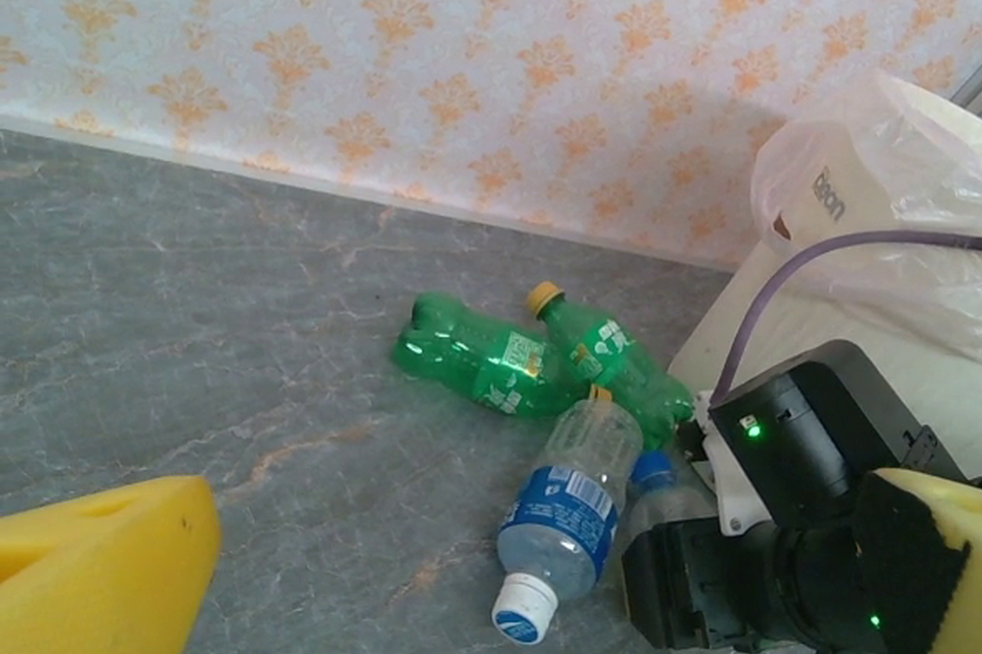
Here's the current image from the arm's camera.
Q1. If the blue cap at 652,463 were dragged vertically to the bottom of the photo, would the bottom-right quarter contain it?
A1. Yes.

Q2. If this photo were printed across a two-page spread, which page would the blue cap at 652,463 be on, right or left?
A2. Right.

